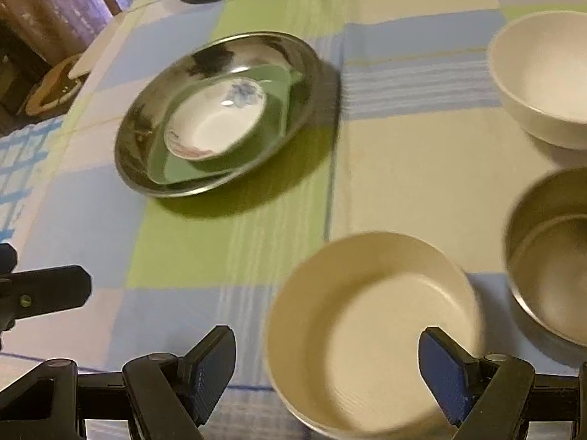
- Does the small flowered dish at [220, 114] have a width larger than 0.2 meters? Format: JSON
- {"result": false}
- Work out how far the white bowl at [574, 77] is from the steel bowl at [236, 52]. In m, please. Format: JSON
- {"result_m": 0.329}
